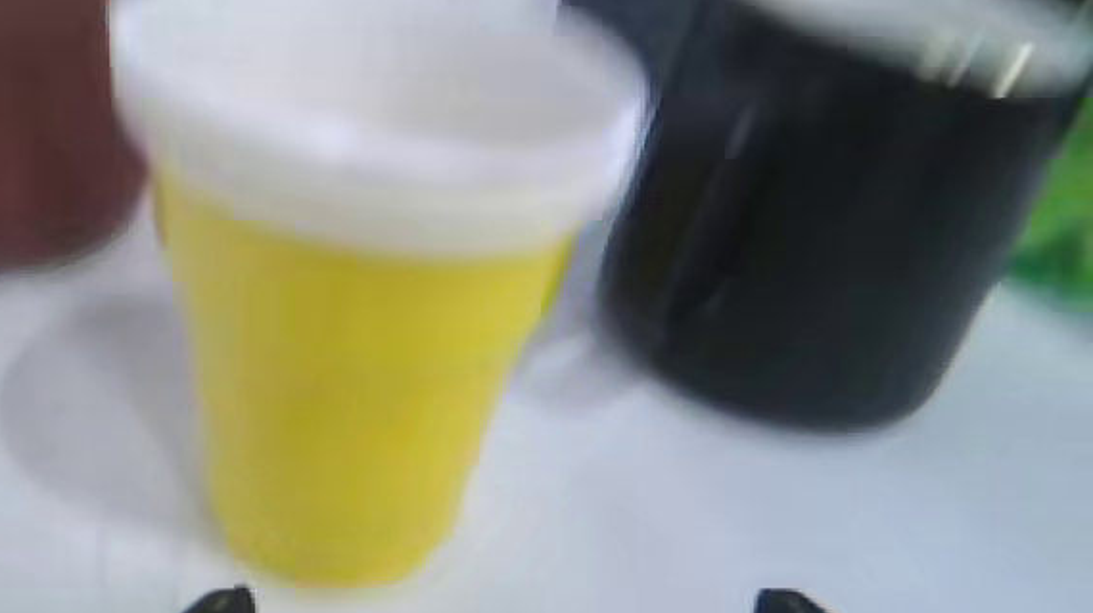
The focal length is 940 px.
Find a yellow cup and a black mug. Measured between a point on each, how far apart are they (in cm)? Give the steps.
Yellow cup: at (367, 378), depth ≈ 13.2 cm
Black mug: at (825, 227), depth ≈ 19.1 cm
Difference in the image plane ≈ 9.1 cm
Depth difference = 19.1 − 13.2 = 5.9 cm
Total distance = √(difference in the image plane² + depth difference²) = √(9.1² + 5.9²) = 10.8 cm
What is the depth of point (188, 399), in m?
0.202
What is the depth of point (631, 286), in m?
0.206
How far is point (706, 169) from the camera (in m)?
0.185
